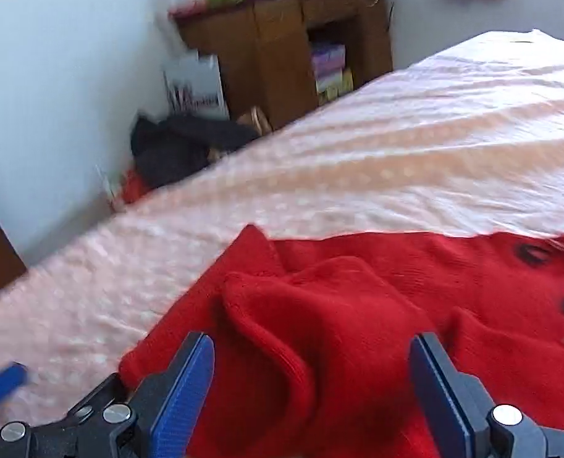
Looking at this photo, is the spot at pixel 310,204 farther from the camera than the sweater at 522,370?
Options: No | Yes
Yes

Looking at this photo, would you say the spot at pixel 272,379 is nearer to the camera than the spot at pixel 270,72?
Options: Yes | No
Yes

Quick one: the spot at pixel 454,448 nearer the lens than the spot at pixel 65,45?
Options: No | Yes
Yes

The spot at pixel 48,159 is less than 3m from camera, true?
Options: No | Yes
Yes

